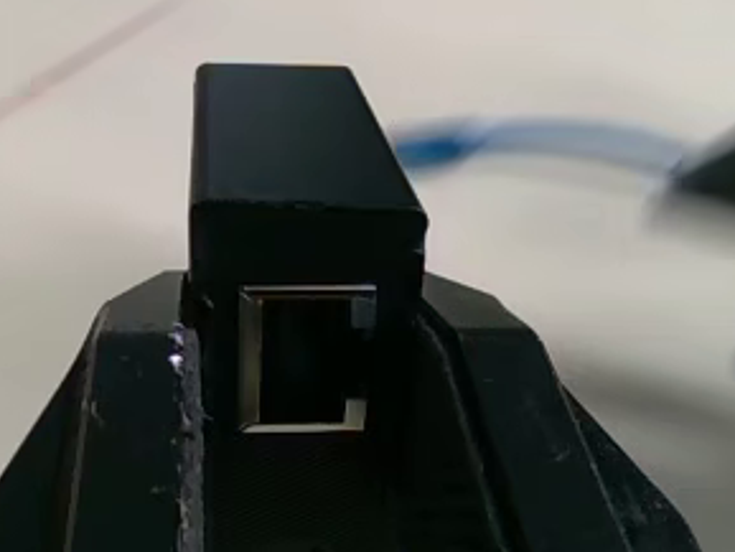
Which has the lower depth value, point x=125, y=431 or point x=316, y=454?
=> Point x=125, y=431
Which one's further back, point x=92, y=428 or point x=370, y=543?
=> Point x=370, y=543
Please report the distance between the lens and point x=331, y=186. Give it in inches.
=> About 3.4 inches
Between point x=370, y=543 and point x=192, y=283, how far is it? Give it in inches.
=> About 1.1 inches
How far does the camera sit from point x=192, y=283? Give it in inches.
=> About 3.3 inches
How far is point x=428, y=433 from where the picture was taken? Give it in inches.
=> About 3.2 inches
